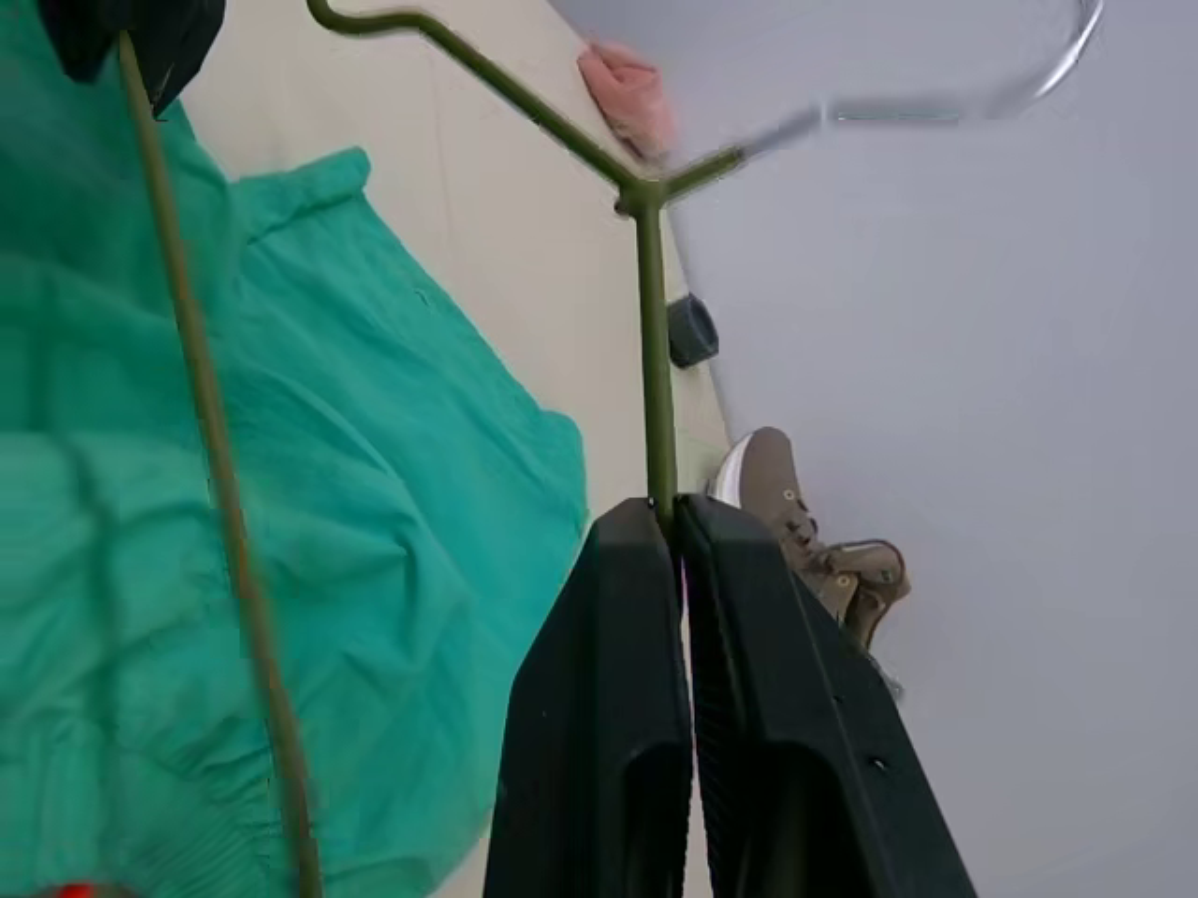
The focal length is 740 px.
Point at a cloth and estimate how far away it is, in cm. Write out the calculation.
Position in the image: (626, 88)
Edge pixels: (602, 43), (665, 151)
Size in pixels = √((665 − 602)² + (151 − 43)²) = 125 px
Real size ≈ 13.3 cm
Depth = focal length × real size ÷ size in pixels = 740 × 13.3 ÷ 125 = 78.7 cm
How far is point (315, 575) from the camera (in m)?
0.23
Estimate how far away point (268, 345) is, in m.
0.28
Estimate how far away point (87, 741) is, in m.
0.17
